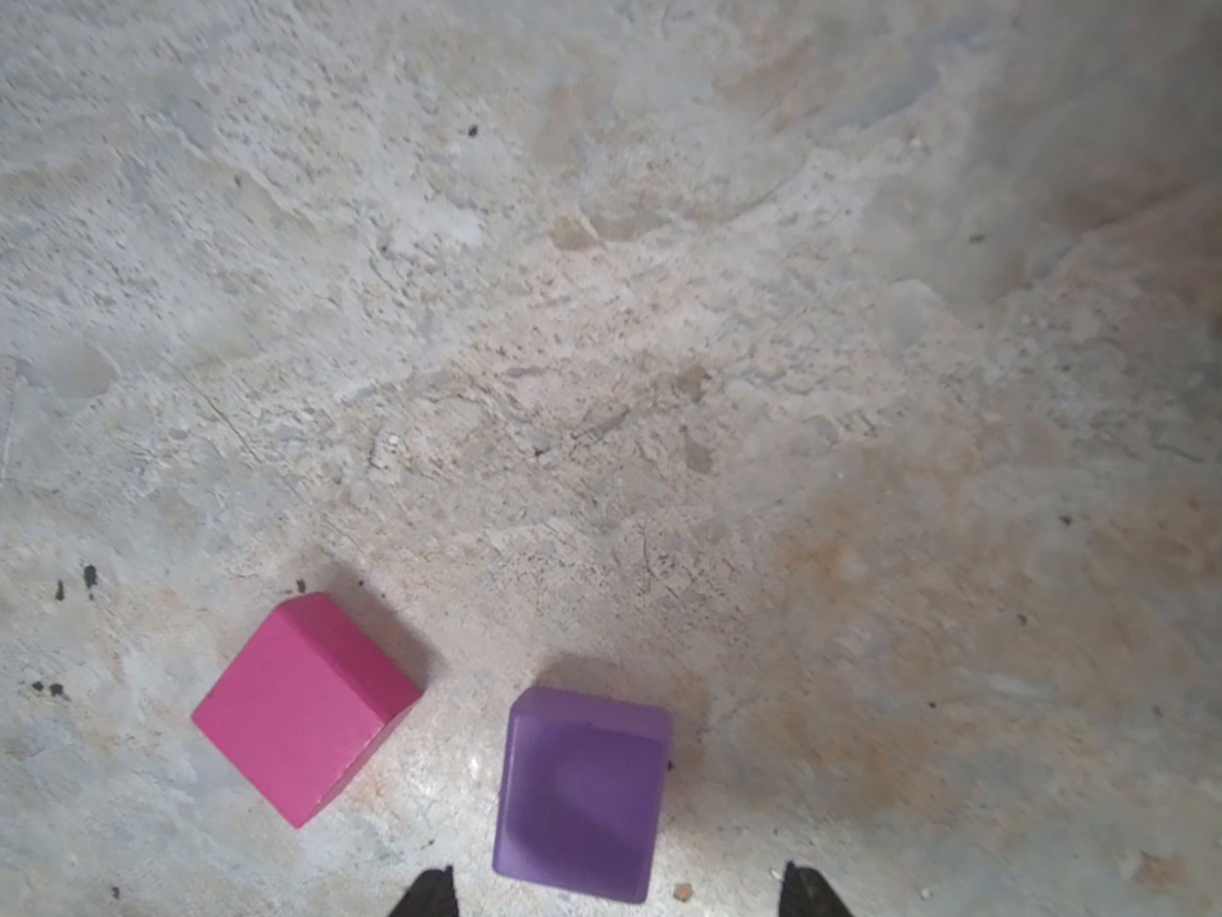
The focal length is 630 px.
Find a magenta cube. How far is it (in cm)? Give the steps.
Pixel: (304, 710)
Opposite edges: (245, 645), (364, 764)
Apparent size = √((364 - 245)² + (764 - 645)²) = 168 px
Actual size ≈ 3.1 cm
Depth = focal length × actual size / apparent size = 630 × 3.1 / 168 = 11.6 cm
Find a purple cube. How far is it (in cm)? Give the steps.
Pixel: (581, 791)
Opposite edges: (502, 781), (661, 807)
Apparent size = √((661 - 502)² + (807 - 781)²) = 161 px
Actual size ≈ 2.9 cm
Depth = focal length × actual size / apparent size = 630 × 2.9 / 161 = 11.3 cm
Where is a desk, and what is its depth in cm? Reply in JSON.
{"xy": [625, 232], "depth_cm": 12.0}
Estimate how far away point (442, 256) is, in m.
0.124
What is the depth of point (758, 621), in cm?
12.2
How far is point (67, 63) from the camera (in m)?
0.131
